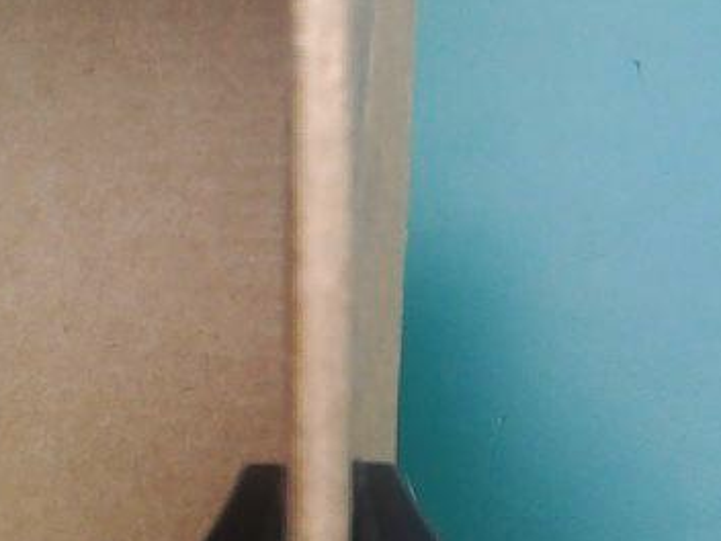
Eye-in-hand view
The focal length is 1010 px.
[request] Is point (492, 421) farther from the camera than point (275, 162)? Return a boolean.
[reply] true
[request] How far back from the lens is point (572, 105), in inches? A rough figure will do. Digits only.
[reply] 13
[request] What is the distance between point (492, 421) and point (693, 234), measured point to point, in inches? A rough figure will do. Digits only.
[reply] 3
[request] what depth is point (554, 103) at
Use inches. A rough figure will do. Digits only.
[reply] 13
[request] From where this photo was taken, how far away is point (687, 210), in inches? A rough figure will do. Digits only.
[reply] 13
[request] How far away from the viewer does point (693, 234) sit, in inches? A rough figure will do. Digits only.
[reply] 13
